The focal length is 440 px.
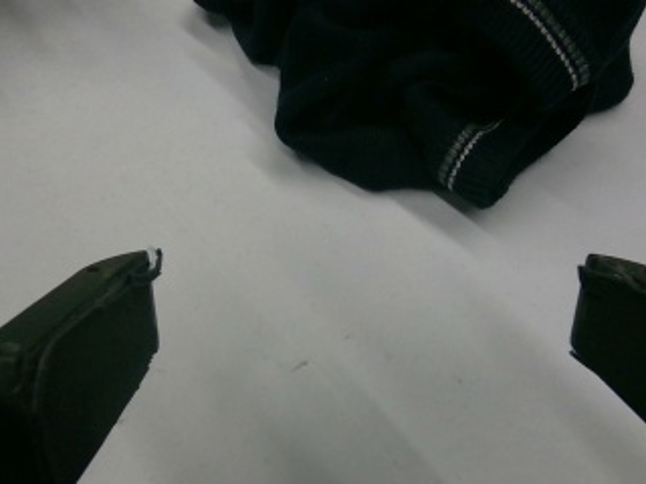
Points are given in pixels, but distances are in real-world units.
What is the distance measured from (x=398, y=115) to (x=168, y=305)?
118 mm

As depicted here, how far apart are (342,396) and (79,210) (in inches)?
5.16

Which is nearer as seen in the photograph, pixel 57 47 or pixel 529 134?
pixel 529 134

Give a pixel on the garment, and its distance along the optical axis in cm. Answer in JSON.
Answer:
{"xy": [445, 91], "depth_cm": 18.0}

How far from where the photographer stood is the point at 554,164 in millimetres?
208

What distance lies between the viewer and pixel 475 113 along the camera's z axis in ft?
0.60

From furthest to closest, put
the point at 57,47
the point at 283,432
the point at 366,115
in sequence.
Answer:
1. the point at 57,47
2. the point at 366,115
3. the point at 283,432

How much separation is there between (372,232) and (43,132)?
16.4 cm

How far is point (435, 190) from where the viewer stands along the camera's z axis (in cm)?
19.5

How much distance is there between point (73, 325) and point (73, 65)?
23.2 centimetres

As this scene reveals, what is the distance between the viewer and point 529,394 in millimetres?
144

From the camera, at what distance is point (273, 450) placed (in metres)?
0.13

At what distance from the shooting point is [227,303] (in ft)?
0.52

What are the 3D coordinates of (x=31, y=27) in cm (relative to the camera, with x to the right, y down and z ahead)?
(-17.4, -12.9, 26.2)

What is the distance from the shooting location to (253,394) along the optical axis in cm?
14.1

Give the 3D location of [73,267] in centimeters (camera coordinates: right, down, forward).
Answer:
(-9.5, 1.0, 16.7)

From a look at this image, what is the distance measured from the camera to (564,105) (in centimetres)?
18.1

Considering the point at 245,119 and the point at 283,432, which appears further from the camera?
the point at 245,119
